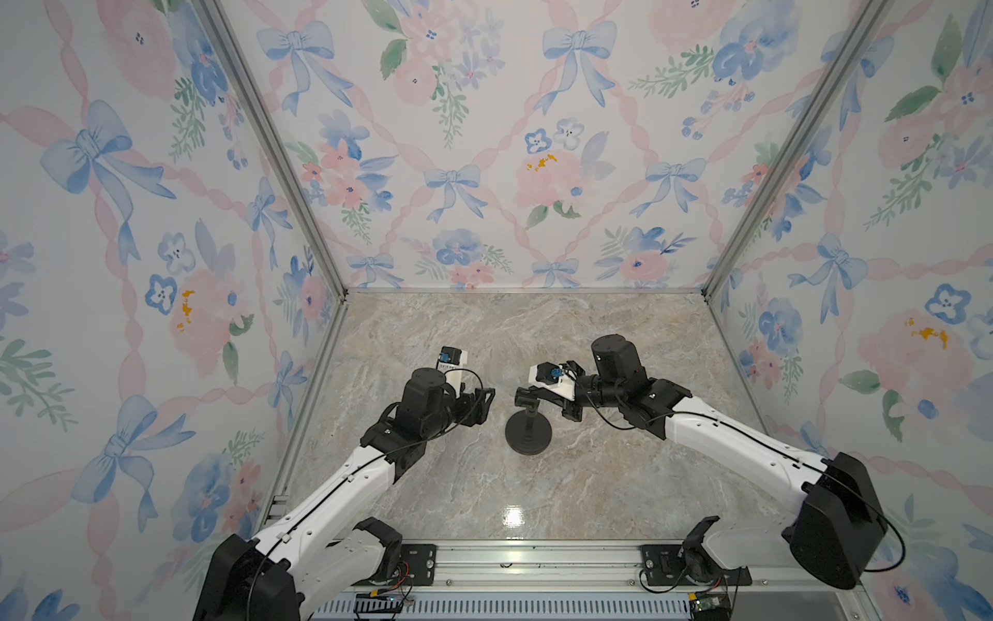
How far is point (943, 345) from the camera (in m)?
0.596
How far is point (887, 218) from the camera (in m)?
0.691
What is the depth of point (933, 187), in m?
0.615
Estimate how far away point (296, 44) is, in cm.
75.7
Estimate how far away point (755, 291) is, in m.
1.053
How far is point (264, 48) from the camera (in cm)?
76.3
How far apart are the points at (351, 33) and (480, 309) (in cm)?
70.8
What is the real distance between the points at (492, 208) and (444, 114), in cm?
25.6
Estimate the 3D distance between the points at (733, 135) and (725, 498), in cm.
81.7
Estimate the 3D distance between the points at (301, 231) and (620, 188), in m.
0.858
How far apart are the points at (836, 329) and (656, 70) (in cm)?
64.7
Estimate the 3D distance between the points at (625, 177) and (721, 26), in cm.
32.8
